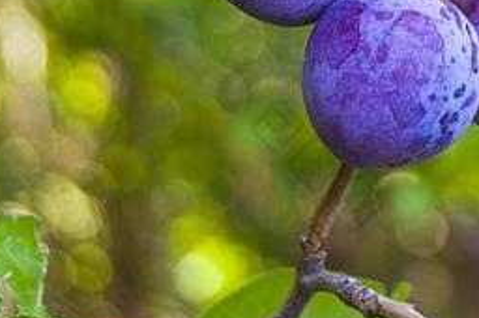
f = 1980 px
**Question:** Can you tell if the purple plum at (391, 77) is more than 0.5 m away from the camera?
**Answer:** No.

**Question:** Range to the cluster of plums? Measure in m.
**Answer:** 0.32

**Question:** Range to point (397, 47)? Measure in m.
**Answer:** 0.32

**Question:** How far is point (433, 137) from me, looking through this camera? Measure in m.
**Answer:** 0.33

